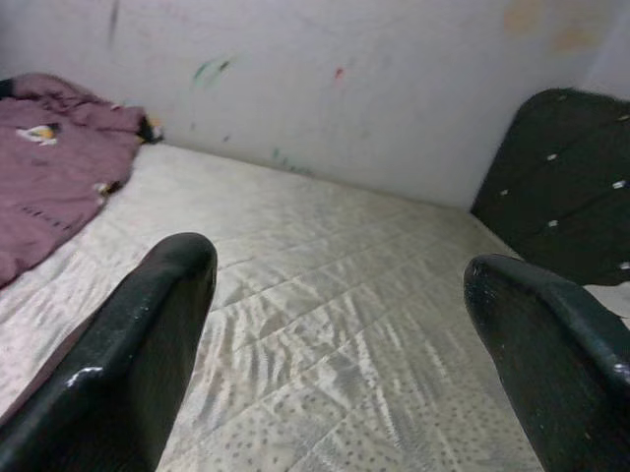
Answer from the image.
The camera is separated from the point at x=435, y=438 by 58.6 cm.
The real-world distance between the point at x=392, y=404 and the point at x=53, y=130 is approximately 110.3 cm.
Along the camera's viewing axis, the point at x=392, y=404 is 62.0 cm out.
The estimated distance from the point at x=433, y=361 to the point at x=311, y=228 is 50.6 cm.
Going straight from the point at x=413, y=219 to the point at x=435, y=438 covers 92.9 cm.
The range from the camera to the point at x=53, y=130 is 108.1 cm.
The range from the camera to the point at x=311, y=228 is 111.3 cm.
